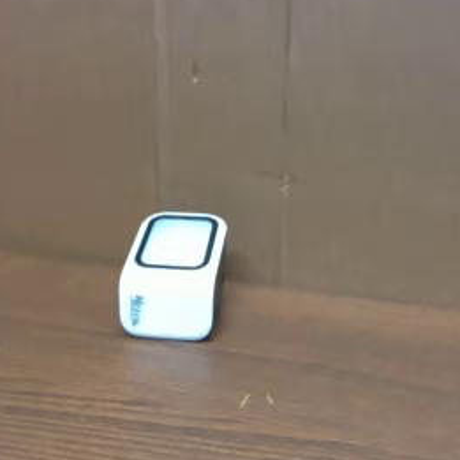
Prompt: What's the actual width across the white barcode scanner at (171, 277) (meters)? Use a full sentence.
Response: Measured across, the white barcode scanner at (171, 277) comes to 0.091 meters.

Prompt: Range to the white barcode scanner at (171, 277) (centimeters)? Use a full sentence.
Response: Looking through the camera, the white barcode scanner at (171, 277) is about 52.6 centimeters away.

